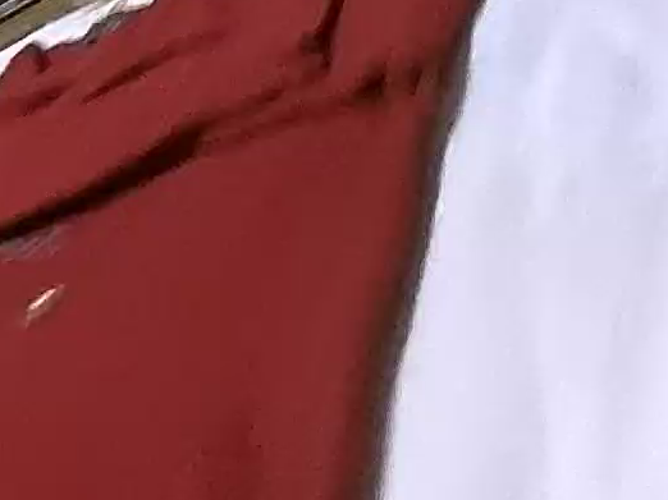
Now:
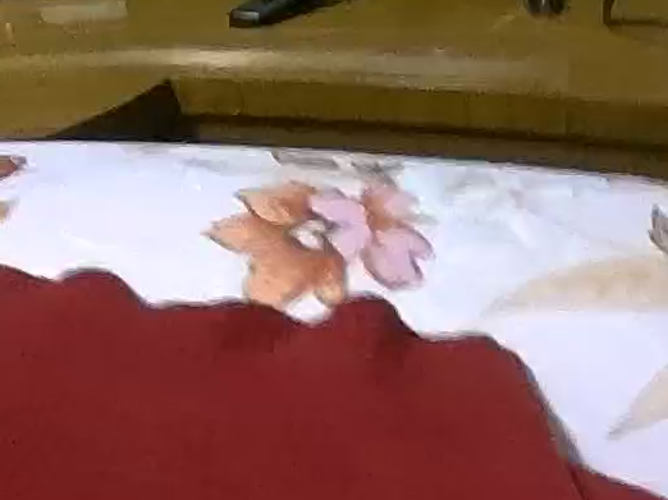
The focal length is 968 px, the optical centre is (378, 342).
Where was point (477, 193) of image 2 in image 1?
out of view
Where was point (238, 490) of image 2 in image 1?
out of view
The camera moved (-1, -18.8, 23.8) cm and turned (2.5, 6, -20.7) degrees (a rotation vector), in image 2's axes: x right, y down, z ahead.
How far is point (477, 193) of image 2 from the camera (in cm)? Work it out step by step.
Match in image 1: out of view, so can't triangulate
Depth ≈ 28.5 cm
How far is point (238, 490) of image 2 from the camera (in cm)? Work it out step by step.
Match in image 1: out of view, so can't triangulate
Depth ≈ 17.4 cm
